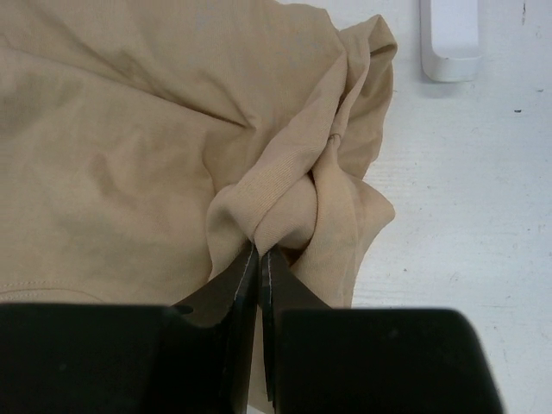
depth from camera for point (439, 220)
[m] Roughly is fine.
0.23 m
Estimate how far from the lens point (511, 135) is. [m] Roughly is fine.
0.23 m
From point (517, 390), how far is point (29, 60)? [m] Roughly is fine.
0.37 m
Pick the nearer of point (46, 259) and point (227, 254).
point (227, 254)
